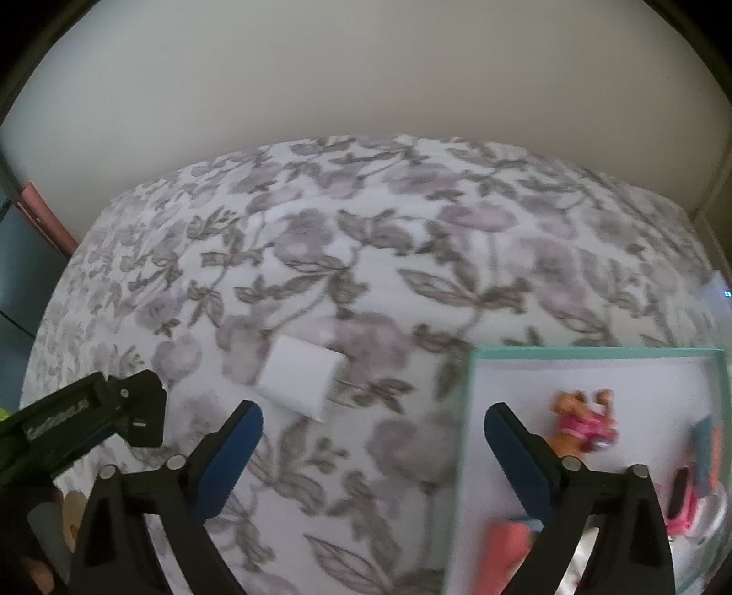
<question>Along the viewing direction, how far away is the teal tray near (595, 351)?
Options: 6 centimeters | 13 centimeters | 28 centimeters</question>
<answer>13 centimeters</answer>
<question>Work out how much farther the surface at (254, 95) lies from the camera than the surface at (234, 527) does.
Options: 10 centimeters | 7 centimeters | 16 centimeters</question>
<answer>16 centimeters</answer>
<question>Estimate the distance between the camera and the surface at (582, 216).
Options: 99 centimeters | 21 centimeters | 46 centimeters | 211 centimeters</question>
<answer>21 centimeters</answer>
